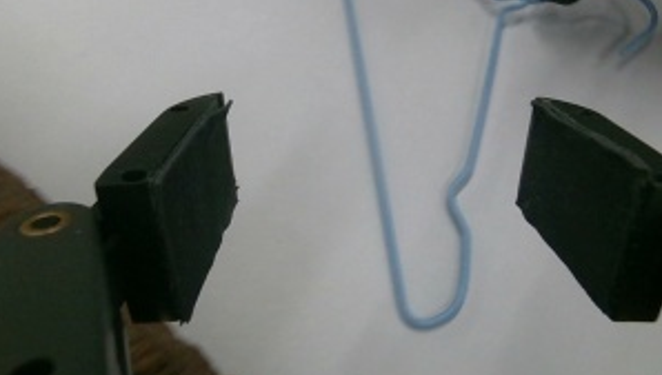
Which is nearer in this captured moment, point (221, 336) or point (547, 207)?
point (547, 207)

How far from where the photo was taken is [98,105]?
276mm

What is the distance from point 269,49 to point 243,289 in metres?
0.150

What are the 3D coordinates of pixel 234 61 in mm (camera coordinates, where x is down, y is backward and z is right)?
(-77, -293, -58)

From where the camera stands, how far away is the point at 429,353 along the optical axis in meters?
0.218

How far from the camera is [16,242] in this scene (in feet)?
0.239

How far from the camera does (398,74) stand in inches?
11.51

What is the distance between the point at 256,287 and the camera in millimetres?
230

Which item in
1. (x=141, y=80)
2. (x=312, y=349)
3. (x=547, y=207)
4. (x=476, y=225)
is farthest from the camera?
(x=141, y=80)

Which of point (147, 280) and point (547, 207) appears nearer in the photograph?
point (147, 280)

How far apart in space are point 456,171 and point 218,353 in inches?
5.94

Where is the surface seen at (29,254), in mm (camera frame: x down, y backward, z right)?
(10, -71, -43)

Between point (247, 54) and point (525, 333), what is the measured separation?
219mm

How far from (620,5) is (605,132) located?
306 mm

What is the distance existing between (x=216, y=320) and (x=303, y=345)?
0.041 metres

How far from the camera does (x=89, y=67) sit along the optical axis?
11.36 inches

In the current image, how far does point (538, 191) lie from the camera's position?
0.107 meters

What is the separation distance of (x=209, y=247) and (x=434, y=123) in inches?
7.96

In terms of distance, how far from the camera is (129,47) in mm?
297

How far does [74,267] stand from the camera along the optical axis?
0.068m

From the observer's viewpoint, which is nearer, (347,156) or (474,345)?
(474,345)

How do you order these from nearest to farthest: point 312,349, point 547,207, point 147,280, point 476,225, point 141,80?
point 147,280, point 547,207, point 312,349, point 476,225, point 141,80

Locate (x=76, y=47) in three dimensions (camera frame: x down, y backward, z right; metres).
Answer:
(-0.085, -0.295, -0.154)
